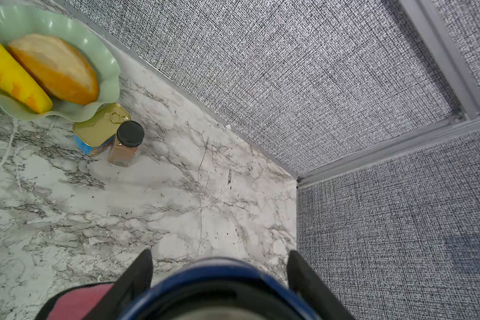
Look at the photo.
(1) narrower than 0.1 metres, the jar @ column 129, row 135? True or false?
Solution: True
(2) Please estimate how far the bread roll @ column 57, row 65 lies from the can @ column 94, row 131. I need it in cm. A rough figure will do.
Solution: Looks like 12 centimetres.
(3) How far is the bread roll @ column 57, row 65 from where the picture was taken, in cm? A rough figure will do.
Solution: Around 34 centimetres.
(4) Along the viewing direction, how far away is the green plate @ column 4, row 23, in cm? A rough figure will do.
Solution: It's 34 centimetres away.
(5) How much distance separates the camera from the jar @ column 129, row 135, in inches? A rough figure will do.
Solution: Around 13 inches.
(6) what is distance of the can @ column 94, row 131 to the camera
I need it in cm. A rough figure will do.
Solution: I'd estimate 35 centimetres.
